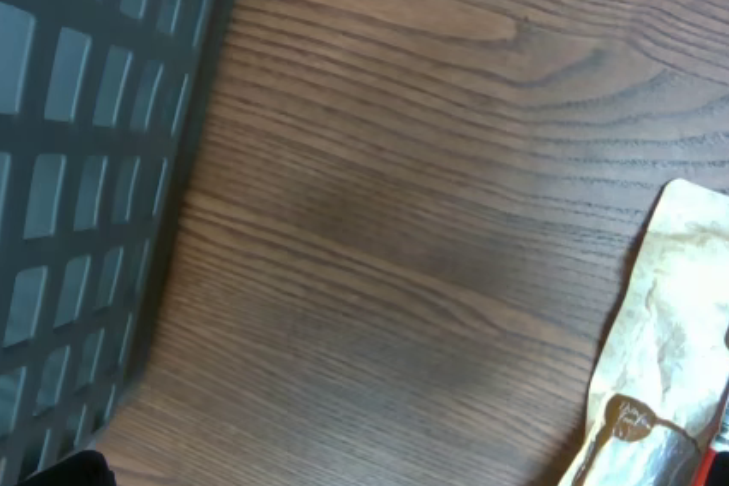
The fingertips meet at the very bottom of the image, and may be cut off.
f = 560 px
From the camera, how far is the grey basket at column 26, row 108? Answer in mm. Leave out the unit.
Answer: 142
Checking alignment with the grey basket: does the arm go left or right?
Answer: left
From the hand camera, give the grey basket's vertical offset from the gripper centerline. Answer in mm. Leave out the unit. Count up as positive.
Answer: 51
